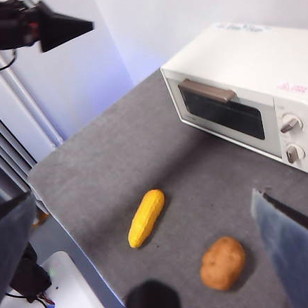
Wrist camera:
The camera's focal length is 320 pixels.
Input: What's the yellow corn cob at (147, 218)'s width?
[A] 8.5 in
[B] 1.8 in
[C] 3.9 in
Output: B
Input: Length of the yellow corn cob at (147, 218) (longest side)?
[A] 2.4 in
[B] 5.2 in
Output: B
